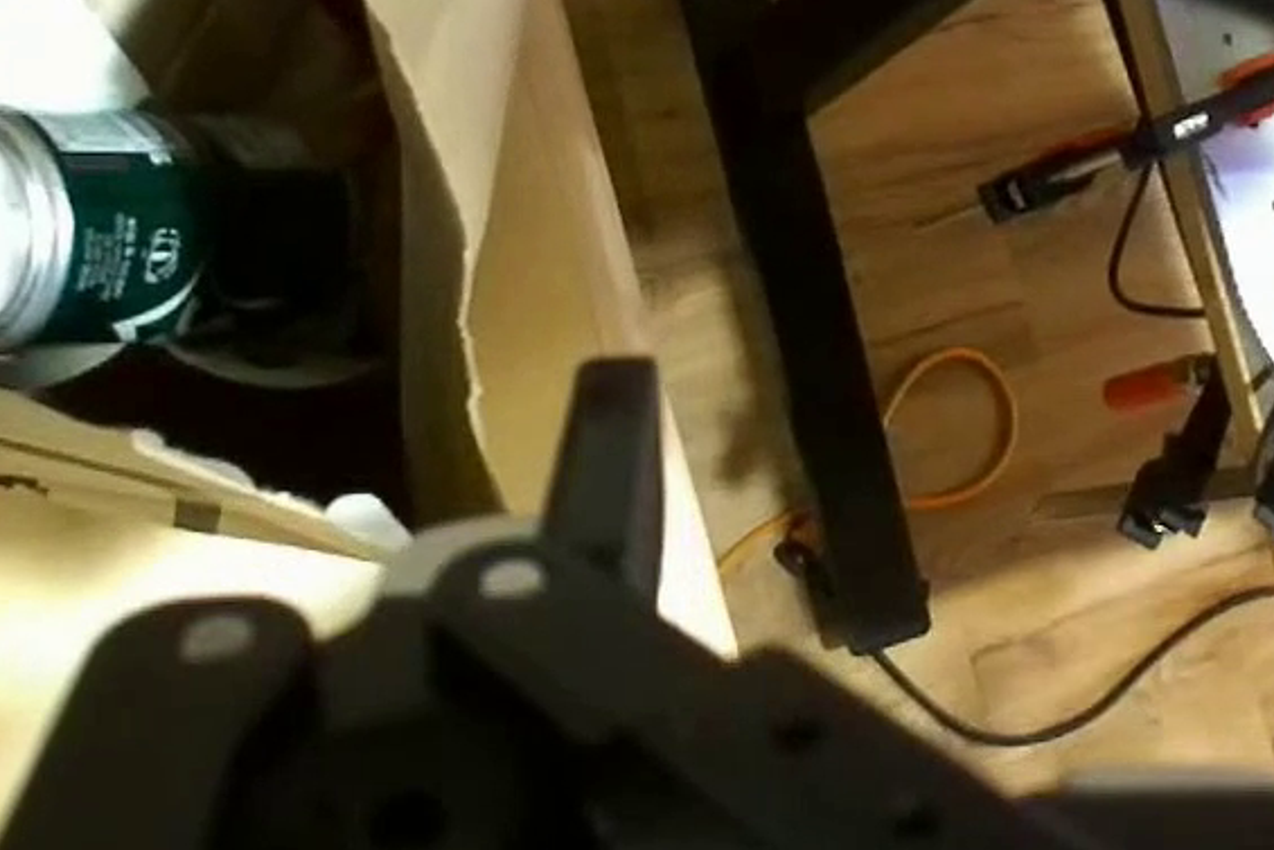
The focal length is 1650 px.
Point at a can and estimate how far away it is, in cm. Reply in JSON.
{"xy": [116, 226], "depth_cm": 37.6}
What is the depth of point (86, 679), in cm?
10.3
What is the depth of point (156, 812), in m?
0.091
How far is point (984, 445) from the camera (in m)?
1.575
